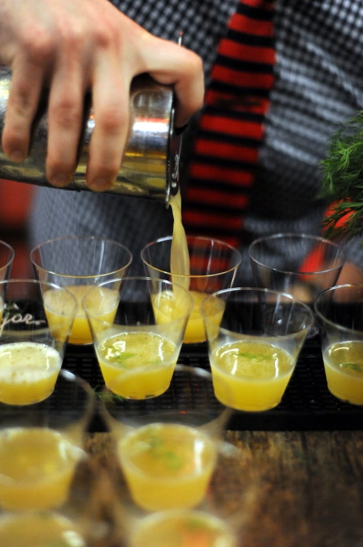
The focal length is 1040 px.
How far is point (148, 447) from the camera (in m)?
0.534
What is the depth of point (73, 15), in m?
0.608
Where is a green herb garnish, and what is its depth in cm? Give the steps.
Position in the image: (253, 355)
Edges: (237, 354), (271, 358)
Size in pixels = sqrt((271 - 237)**2 + (358 - 354)**2) = 34 px
Actual size ~ 2.3 cm
Depth = focal length * actual size / size in pixels = 1040 * 2.3 / 34 = 70.4 cm
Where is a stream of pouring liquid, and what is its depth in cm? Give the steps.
Position in the image: (179, 246)
Edges: (179, 189), (186, 289)
Size in pixels = sqrt((186 - 179)**2 + (289 - 189)**2) = 100 px
Actual size ~ 7.2 cm
Depth = focal length * actual size / size in pixels = 1040 * 7.2 / 100 = 74.9 cm
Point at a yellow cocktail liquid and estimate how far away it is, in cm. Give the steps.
Position in the image: (166, 465)
Edges: (120, 460), (212, 470)
Size in pixels = sqrt((212 - 120)**2 + (470 - 460)**2) = 93 px
Actual size ~ 4.7 cm
Depth = focal length * actual size / size in pixels = 1040 * 4.7 / 93 = 52.6 cm
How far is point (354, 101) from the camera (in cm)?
85.4
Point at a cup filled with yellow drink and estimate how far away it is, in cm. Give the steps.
Position in the image: (168, 441)
Edges: (152, 510), (185, 366)
Size in pixels = sqrt((185 - 152)**2 + (510 - 366)**2) = 148 px
Actual size ~ 7.8 cm
Depth = focal length * actual size / size in pixels = 1040 * 7.8 / 148 = 54.8 cm
